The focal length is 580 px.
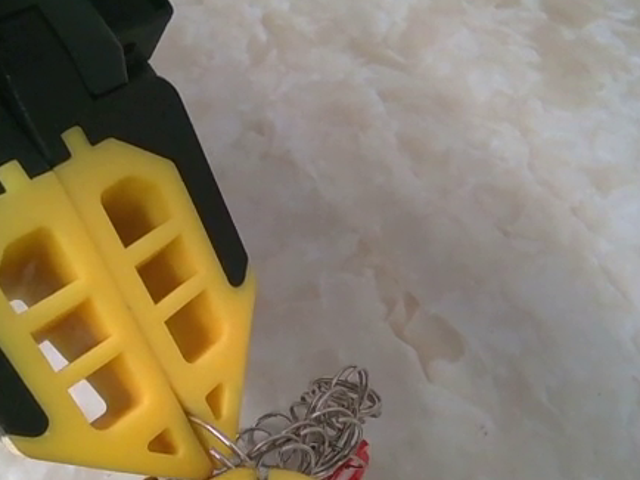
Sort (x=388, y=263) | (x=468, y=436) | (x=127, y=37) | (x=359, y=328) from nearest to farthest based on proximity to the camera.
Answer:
(x=127, y=37), (x=468, y=436), (x=359, y=328), (x=388, y=263)

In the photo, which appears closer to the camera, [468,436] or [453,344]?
[468,436]

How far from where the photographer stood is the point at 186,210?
0.332ft

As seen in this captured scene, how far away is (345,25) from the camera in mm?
395

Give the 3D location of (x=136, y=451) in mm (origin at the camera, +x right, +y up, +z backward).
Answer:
(-31, -36, -95)

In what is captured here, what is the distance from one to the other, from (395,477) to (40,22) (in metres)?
0.214

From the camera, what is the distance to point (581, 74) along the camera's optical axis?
39.2 centimetres

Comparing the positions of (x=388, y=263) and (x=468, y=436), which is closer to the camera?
(x=468, y=436)

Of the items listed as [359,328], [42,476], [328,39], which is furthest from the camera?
[328,39]

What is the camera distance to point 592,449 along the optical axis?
0.256m

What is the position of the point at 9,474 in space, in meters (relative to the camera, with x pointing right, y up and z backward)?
(-0.126, -0.095, -0.218)

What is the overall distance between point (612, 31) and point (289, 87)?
228 millimetres

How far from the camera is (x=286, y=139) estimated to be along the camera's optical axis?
334mm

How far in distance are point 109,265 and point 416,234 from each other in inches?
9.15

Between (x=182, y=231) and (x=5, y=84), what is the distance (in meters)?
0.036

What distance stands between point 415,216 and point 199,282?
223mm

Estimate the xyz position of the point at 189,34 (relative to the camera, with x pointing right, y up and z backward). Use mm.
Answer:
(-84, 131, -374)

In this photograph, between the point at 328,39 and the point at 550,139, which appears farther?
the point at 328,39

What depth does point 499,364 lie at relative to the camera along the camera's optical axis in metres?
0.273

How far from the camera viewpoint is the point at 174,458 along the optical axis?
0.100 meters

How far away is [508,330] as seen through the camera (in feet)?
0.931

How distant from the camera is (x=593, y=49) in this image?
1.337 feet

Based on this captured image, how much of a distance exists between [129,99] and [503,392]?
0.224 meters
